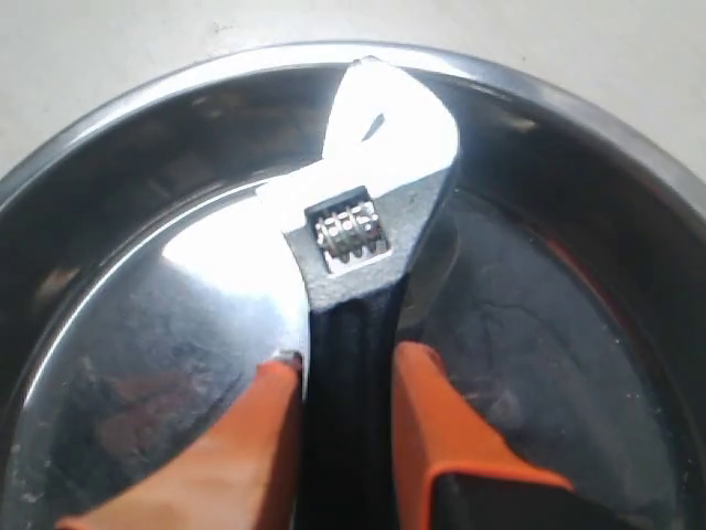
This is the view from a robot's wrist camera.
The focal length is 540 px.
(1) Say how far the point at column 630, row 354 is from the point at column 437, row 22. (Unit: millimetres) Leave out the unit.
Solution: 122
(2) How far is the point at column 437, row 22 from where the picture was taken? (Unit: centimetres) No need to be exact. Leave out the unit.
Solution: 19
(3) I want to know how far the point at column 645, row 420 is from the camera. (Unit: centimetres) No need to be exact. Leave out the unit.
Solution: 14
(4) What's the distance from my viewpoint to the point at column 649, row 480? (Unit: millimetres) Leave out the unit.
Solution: 133
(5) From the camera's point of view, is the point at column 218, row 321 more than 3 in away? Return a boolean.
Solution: True
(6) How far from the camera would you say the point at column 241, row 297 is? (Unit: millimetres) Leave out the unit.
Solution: 168
